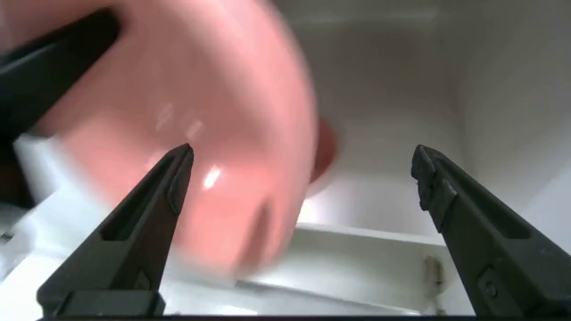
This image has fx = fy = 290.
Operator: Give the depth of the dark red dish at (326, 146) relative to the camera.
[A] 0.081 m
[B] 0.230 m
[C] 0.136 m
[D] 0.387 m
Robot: D
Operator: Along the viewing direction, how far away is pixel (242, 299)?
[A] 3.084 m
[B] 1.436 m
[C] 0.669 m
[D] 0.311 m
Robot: C
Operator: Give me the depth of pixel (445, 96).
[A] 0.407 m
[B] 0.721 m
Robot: A
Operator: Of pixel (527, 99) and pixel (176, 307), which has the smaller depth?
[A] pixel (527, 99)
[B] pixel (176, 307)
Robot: A
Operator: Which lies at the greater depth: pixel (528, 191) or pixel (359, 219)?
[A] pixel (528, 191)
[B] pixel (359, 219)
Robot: B
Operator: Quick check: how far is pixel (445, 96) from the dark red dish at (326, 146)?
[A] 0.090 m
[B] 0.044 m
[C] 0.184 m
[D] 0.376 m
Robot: C
